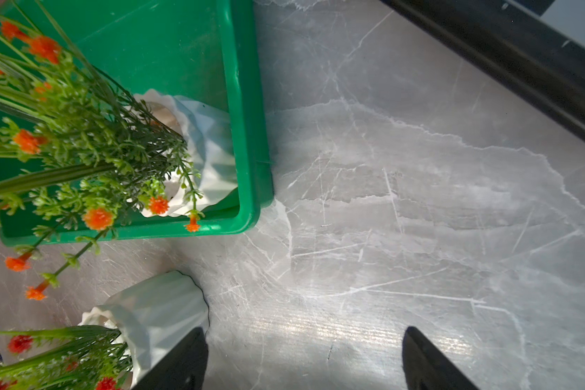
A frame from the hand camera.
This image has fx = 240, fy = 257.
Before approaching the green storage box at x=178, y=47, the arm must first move 13 centimeters to the left and 12 centimeters up.
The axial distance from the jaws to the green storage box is 23 centimeters.
